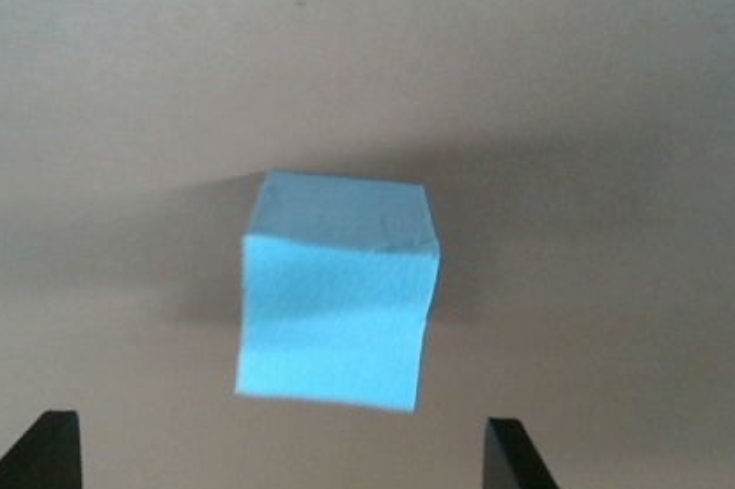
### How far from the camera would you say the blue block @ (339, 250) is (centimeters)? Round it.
21 cm

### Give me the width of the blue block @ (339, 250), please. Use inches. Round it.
2 in

